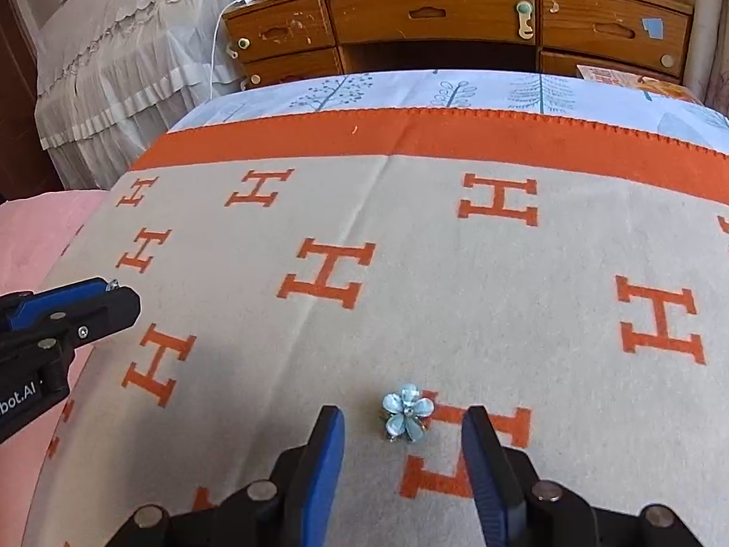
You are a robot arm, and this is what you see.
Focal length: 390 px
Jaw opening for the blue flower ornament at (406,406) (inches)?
about 0.7 in

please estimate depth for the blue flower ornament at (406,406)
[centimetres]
about 14.3 cm

